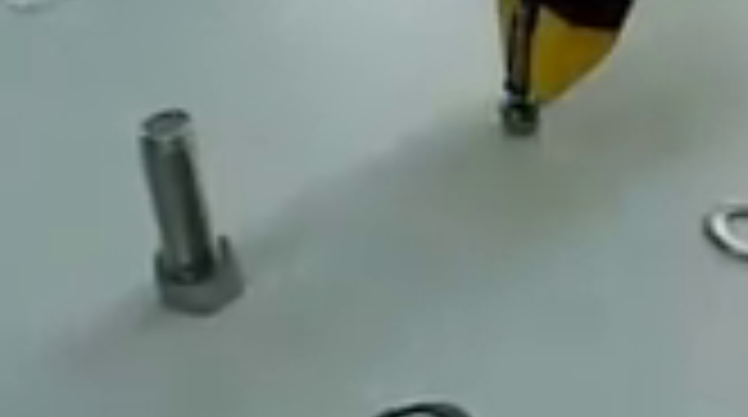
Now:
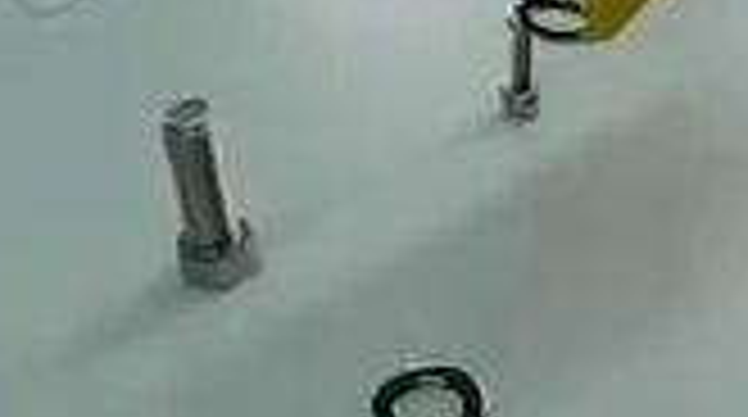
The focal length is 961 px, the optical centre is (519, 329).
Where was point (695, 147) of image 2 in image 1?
[700, 169]
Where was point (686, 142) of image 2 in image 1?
[691, 164]
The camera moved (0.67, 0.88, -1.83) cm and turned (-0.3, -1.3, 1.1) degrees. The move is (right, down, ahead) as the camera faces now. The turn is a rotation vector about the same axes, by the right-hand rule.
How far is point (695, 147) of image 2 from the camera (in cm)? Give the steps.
In image 1: (700, 169)
Lens distortion: small
With the camera's turn undone = (700, 169) rotated by (0.3, 1.3, -1.1) degrees = (720, 159)
Disparity in x = 720 - 695 = 25 px
Pixels from centre = 720 - 519 = 201 px
Depth = (focal length × move right - pixels from centre × move ahead) / disparity = (961 × 0.67 - 201 × (-1.83)) / 25 = (643.87 - (-367.83)) / 25 = 1011.7 / 25 = 40.5 cm
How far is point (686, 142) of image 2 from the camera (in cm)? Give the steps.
In image 1: (691, 164)
Lens distortion: small
With the camera's turn undone = (691, 164) rotated by (0.3, 1.3, -1.1) degrees = (710, 155)
Disparity in x = 710 - 686 = 24 px
Pixels from centre = 710 - 519 = 191 px
Depth = (focal length × move right - pixels from centre × move ahead) / disparity = (961 × 0.67 - 191 × (-1.83)) / 24 = (643.87 - (-349.53)) / 24 = 993.4 / 24 = 41.4 cm
